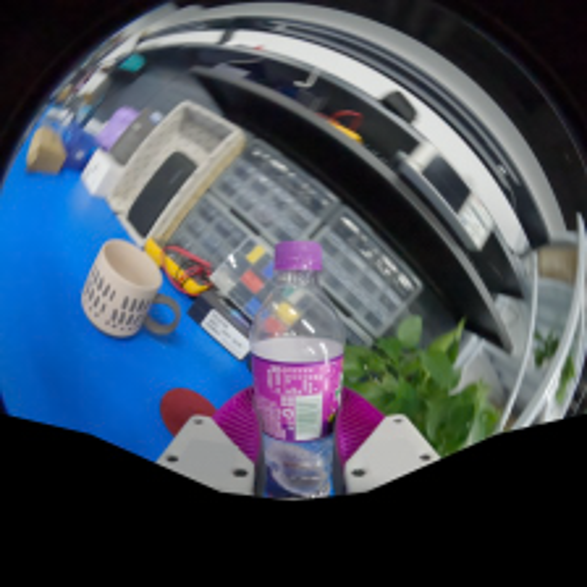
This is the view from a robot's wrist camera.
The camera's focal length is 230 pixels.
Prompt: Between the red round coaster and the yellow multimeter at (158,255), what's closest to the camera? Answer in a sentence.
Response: For the red round coaster versus the yellow multimeter at (158,255), closer to the camera is the red round coaster.

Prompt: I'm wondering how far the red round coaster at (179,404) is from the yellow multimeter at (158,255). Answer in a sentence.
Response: distance from the yellow multimeter at (158,255) to the red round coaster at (179,404) is roughly 331 mm

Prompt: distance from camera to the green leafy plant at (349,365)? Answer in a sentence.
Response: From where the picture was taken, the green leafy plant at (349,365) is about 377 mm away.

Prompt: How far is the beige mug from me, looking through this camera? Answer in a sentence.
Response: Looking through the camera, the beige mug is about 203 mm away.

